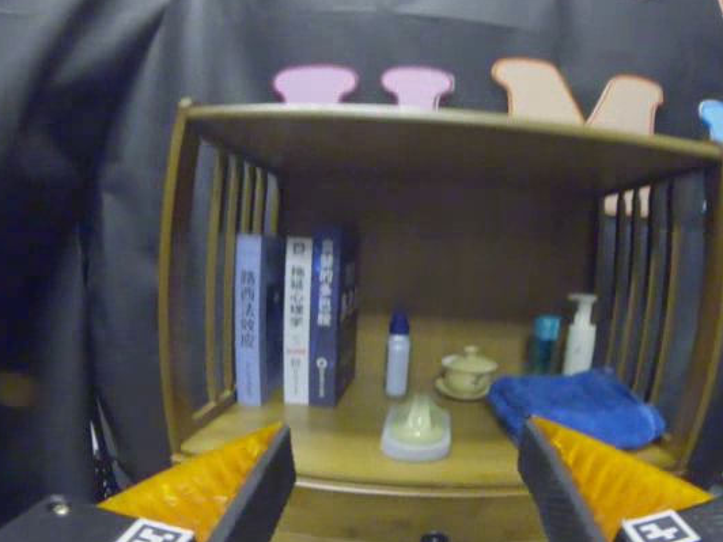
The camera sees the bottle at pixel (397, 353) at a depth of 62cm.
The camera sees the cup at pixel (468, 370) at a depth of 60cm.
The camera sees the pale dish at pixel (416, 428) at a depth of 44cm.
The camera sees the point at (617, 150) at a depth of 38cm.
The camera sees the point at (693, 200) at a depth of 67cm.
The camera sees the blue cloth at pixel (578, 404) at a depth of 44cm.
